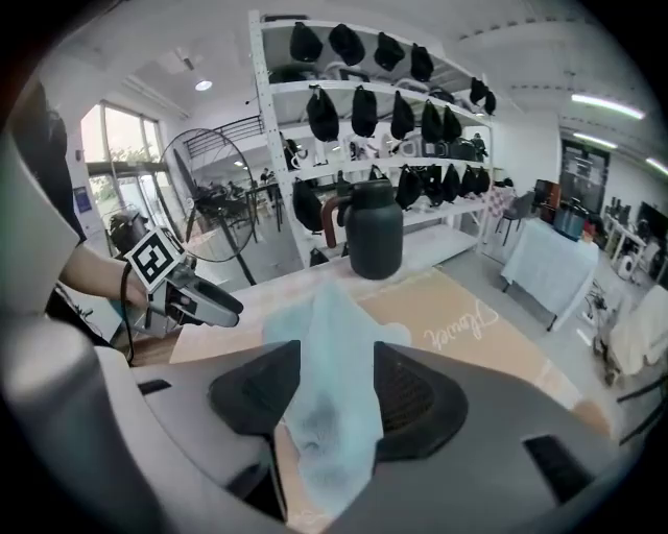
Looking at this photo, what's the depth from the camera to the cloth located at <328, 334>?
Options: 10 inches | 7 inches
10 inches
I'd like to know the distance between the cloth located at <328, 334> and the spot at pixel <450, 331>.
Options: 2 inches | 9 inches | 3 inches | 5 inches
9 inches
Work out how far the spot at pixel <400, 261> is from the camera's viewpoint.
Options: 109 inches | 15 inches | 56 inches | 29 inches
15 inches
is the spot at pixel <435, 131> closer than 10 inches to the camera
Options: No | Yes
No
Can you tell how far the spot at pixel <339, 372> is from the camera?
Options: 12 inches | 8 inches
8 inches
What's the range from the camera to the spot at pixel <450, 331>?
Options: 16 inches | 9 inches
9 inches
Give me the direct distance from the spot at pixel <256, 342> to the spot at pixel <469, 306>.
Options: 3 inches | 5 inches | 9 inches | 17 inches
17 inches
